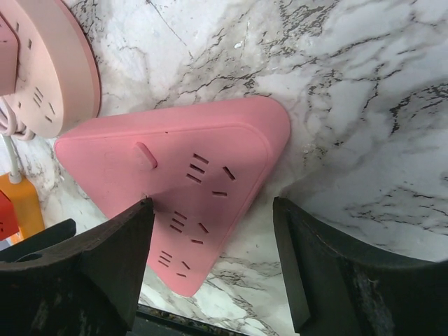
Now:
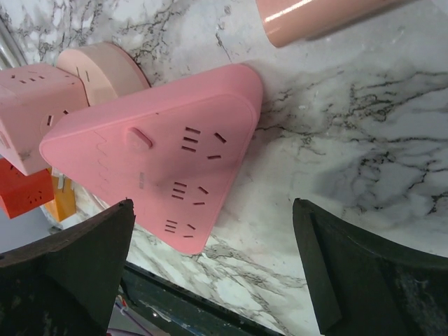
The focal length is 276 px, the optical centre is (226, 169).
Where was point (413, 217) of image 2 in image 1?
[377, 143]
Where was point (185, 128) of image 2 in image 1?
moved
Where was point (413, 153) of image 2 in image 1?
[359, 62]
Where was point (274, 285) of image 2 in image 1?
[253, 279]
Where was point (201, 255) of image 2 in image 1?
hidden
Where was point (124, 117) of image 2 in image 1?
moved
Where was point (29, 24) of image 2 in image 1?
out of view
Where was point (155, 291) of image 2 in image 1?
[139, 324]
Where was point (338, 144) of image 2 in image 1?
[281, 77]
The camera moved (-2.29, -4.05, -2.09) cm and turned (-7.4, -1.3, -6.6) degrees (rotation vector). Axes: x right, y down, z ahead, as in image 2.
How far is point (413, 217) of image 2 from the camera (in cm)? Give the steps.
Same point in image 1: (377, 143)
Lens distortion: small
Without the rotation = (377, 143) rotated by (7.4, 1.3, 6.6) degrees = (392, 125)
Shift in y = 125 - 217 = -92 px
Pixels from centre = 125 - 169 = -44 px
Depth = (focal length × move down - pixels from centre × move ahead) / shift = (276 × (-4.05) - (-44) × (-2.09)) / (-92) = (-1117.8 - 91.96) / (-92) = -1209.76 / (-92) = 13.1 cm
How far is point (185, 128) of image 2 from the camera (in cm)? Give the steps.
Same point in image 1: it moved, so can't triangulate
Estimated depth ≈ 13.6 cm
